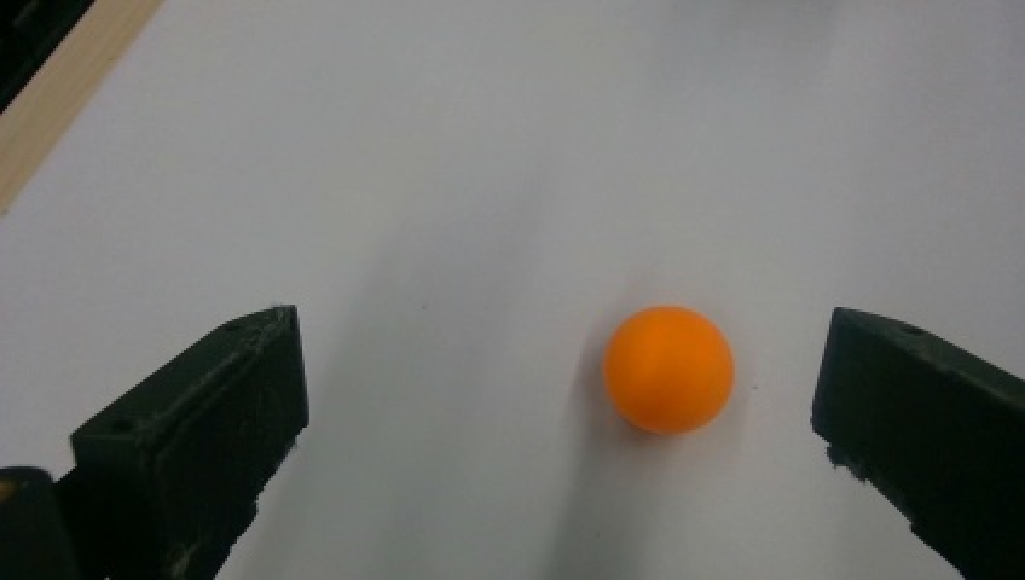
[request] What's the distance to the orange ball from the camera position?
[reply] 15.6 cm
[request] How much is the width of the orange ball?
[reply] 3.7 cm
